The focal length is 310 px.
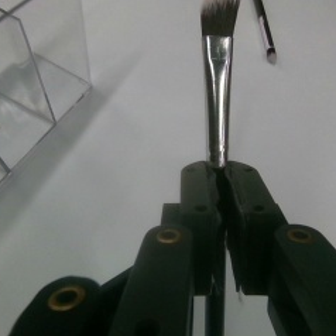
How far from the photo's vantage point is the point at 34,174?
0.620 ft

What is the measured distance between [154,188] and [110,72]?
3.86 inches

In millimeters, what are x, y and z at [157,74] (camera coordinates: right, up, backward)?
(-8, 72, -237)

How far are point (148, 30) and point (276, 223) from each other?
0.232m

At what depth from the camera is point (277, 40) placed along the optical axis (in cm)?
27.4

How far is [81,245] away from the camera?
0.173 metres

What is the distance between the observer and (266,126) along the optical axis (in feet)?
0.745

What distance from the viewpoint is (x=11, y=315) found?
15.5 cm

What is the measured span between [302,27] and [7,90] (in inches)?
10.52

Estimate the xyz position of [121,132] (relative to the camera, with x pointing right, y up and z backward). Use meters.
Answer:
(-0.030, 0.024, -0.209)

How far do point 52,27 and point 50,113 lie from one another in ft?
0.177

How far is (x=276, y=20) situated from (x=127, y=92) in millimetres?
170

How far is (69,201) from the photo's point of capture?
0.184m

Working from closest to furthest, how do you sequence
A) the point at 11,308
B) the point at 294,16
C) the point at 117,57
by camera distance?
the point at 11,308 → the point at 117,57 → the point at 294,16

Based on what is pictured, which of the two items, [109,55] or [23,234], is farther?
[109,55]

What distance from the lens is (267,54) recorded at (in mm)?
260

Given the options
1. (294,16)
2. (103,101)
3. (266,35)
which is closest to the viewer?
(103,101)

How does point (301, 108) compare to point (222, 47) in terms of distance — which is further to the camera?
point (301, 108)

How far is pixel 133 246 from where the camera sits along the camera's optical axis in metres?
0.176

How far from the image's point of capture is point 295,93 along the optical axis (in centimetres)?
24.7

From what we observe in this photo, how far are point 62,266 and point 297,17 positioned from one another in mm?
300

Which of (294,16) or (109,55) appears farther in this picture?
(294,16)

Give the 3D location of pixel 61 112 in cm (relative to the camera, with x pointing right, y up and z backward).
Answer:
(-6.8, 3.6, -20.3)
